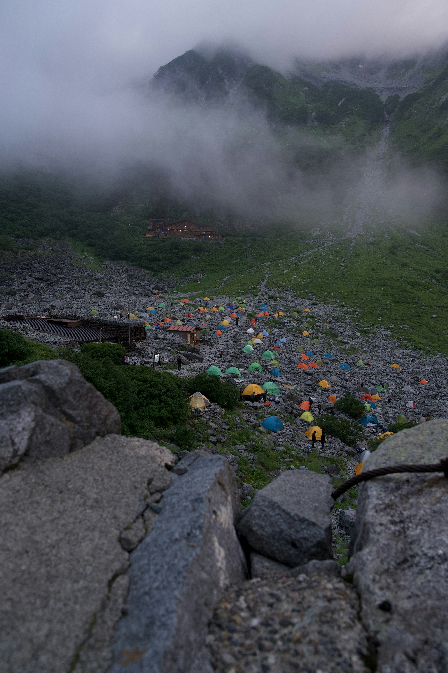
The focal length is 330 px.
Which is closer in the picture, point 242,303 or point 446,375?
point 446,375

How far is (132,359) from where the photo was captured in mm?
23469

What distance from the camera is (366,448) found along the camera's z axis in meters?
18.5

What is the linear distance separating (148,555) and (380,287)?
71211mm

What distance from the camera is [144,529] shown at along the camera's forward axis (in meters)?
4.70

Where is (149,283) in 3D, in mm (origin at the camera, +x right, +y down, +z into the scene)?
(-15962, -11346, 70250)

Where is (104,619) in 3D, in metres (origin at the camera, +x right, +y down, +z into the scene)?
(-1.25, 2.97, 3.46)

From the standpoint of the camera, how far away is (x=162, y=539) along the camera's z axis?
4.32m

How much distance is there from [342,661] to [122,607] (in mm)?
2297

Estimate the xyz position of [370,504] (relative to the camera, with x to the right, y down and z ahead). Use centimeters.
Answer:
(212, 243, 477)

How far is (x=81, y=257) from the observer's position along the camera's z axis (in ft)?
248

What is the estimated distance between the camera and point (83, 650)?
316 centimetres

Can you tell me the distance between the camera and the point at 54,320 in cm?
2831

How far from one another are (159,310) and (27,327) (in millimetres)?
26094

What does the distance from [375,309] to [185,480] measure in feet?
187

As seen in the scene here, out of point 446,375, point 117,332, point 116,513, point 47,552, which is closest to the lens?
point 47,552

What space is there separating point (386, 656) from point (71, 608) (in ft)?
10.4

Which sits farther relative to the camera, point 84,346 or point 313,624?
point 84,346

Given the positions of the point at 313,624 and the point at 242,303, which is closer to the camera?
the point at 313,624

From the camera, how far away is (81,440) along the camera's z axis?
5.61m

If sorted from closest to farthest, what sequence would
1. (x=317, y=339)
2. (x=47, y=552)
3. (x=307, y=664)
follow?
(x=307, y=664) → (x=47, y=552) → (x=317, y=339)

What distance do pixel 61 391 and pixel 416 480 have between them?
5.72 meters

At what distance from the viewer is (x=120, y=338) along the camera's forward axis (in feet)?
88.8
